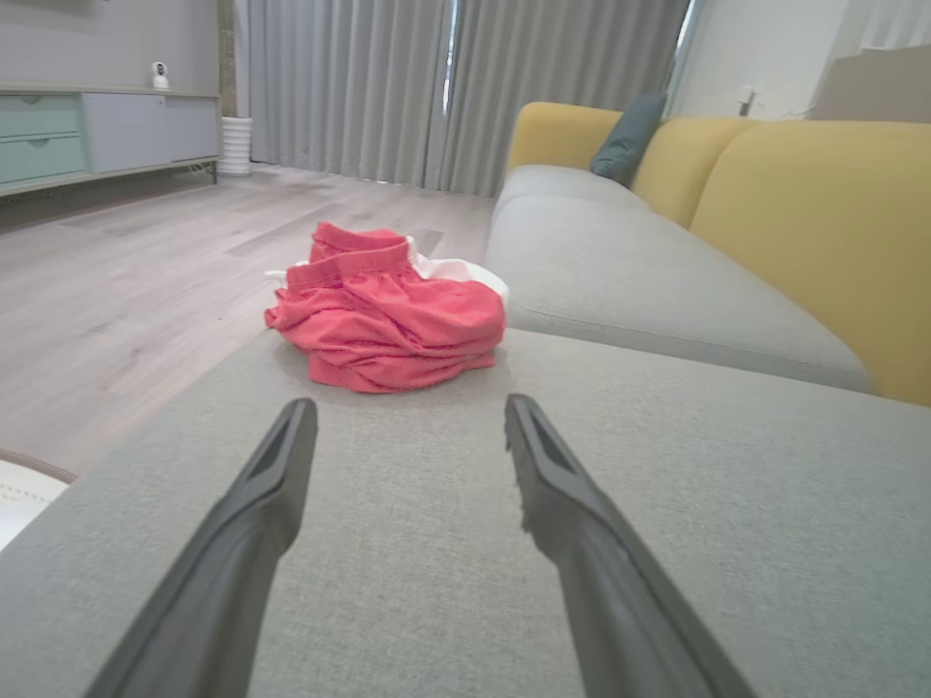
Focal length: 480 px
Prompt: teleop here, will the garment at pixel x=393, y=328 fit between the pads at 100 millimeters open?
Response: No

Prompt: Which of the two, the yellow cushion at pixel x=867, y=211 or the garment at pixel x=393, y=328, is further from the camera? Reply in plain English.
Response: Looks like the yellow cushion.

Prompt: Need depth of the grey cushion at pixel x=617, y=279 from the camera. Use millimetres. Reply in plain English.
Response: Maybe 758 millimeters.

